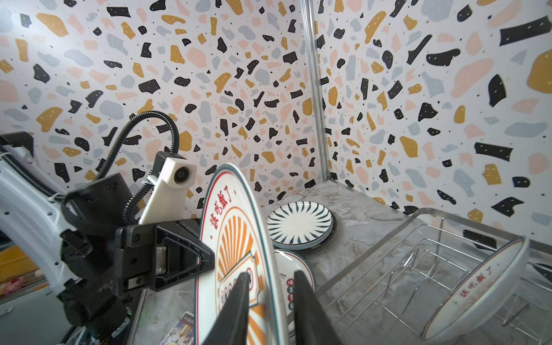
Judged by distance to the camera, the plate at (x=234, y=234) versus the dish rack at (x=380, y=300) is closer.
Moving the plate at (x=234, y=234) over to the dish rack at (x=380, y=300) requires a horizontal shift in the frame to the right.
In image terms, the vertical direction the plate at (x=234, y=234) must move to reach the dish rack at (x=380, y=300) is down.
